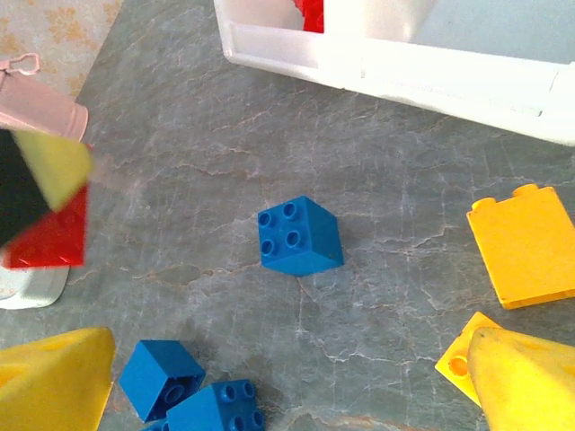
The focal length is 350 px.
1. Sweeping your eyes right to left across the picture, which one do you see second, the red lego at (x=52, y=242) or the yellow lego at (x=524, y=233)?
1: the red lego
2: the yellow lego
1
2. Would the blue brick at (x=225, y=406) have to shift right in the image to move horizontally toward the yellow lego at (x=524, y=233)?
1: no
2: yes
2
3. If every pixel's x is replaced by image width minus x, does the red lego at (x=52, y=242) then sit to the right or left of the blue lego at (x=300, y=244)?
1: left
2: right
2
